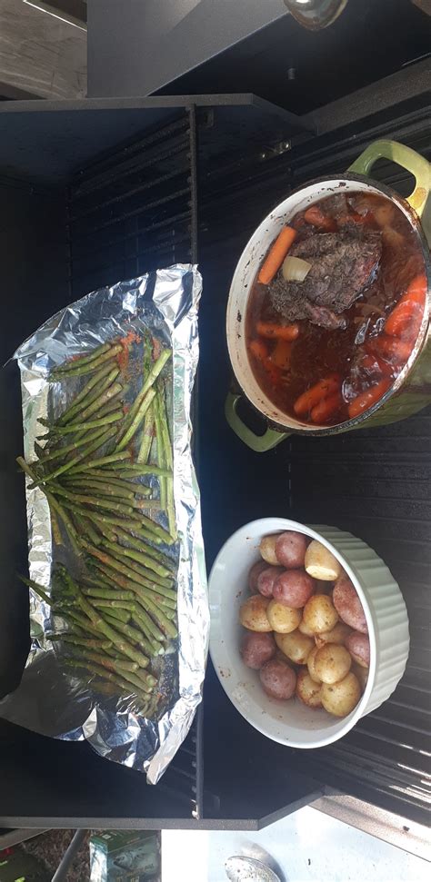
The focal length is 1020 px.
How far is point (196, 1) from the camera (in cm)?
95.4
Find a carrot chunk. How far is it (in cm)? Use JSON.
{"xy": [276, 254], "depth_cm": 91.6}
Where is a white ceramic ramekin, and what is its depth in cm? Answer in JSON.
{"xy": [247, 679], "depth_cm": 95.7}
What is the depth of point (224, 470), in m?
1.11
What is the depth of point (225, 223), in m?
1.09
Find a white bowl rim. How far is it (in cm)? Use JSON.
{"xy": [372, 634], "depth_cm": 86.5}
